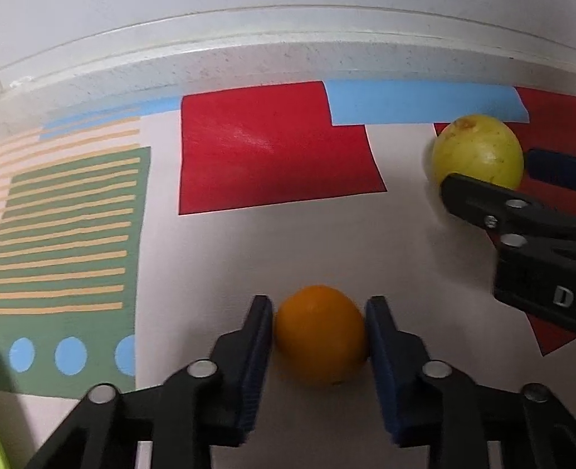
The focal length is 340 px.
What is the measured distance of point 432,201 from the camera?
168 millimetres

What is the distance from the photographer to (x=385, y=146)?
0.608 feet

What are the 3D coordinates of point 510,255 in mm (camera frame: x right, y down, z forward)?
(58, 6, 76)

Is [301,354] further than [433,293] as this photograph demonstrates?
No

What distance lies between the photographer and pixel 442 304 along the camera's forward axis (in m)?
0.14

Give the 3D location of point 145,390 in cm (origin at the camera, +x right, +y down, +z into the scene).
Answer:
(-3.8, 4.1, 7.9)

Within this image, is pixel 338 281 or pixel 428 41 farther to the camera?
pixel 428 41

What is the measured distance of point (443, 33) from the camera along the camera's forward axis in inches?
7.61

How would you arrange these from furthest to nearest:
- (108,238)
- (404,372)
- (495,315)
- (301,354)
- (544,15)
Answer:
(544,15) > (108,238) > (495,315) > (301,354) > (404,372)

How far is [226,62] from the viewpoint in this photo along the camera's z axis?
187 mm

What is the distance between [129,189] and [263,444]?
136 mm

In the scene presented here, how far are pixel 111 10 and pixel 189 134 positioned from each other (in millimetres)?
99

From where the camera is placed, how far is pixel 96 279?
139 millimetres

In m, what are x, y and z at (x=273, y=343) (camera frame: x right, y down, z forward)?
(-0.006, 0.039, 0.119)

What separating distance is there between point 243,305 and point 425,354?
0.248 ft

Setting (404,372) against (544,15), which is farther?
(544,15)

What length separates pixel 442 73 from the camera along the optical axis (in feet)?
0.68

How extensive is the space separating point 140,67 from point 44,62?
0.254 feet

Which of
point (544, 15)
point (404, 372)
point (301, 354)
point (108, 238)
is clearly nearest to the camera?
point (404, 372)

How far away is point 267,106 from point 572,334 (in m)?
0.21

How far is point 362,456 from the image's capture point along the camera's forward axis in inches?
3.98

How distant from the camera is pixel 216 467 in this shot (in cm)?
9.9

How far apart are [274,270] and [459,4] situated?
0.22 m
